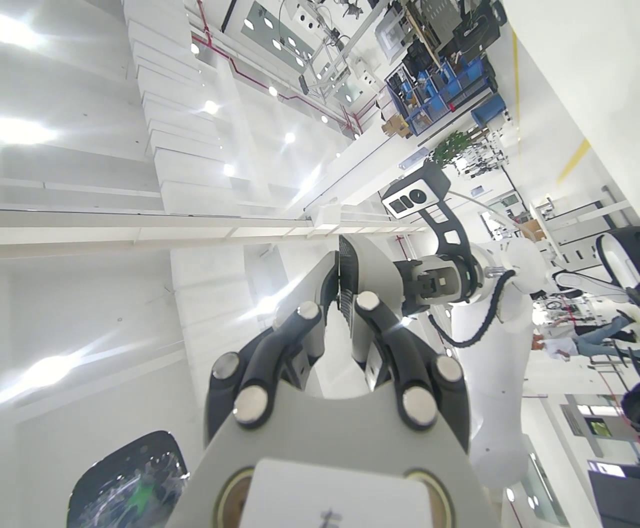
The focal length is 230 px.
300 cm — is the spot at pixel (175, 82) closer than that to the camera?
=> nope
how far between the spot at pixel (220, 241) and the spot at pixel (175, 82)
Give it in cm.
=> about 310.2 cm
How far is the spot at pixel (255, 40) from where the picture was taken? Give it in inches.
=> about 204.8 in
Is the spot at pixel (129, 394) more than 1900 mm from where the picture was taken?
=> yep
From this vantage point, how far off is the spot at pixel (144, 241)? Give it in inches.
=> about 160.1 in
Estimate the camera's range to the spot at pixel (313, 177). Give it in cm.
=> about 664.4 cm
